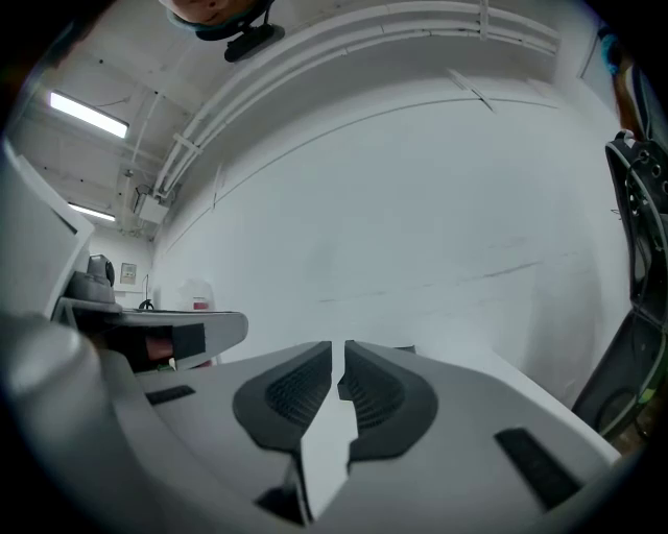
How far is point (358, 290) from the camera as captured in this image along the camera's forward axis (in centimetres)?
66.1

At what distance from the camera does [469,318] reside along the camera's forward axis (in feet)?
1.555

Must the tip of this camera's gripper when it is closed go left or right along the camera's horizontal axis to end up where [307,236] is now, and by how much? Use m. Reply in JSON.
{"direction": "left", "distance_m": 0.141}

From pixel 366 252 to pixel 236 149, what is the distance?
192.5 centimetres

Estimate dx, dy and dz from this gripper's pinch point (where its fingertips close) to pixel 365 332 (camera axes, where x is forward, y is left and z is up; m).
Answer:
(0.518, -0.131, -0.227)

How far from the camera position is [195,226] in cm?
149.1

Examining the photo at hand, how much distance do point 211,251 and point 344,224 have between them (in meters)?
1.269

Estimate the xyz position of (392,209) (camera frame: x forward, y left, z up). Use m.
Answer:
(0.644, -0.248, 0.244)

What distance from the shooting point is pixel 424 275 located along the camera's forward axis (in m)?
0.564

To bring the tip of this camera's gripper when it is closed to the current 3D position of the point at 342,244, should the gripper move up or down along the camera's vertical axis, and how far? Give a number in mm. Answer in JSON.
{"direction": "up", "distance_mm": 147}

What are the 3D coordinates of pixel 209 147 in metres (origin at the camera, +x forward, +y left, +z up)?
(1.629, 1.871, 1.740)

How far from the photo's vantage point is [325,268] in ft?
2.414

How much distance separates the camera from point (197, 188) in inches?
67.28

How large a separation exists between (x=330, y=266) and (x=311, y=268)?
10.1 centimetres

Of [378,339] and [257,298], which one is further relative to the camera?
[257,298]

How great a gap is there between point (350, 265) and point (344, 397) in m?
0.495

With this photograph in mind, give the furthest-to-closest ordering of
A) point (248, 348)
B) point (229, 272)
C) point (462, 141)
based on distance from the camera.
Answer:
point (229, 272) > point (248, 348) > point (462, 141)

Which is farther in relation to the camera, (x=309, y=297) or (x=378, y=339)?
(x=309, y=297)

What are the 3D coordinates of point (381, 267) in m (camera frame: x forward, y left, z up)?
(0.634, -0.187, -0.010)

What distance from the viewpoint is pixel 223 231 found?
116.1 centimetres

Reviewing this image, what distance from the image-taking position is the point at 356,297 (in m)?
0.660

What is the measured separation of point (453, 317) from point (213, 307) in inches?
62.69

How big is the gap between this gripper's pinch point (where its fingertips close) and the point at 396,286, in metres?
0.554

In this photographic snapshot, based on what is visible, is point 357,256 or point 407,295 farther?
point 357,256

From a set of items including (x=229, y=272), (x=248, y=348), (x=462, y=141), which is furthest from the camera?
(x=229, y=272)

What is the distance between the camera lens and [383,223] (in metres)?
0.654

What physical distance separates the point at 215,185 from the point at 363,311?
199.5 centimetres
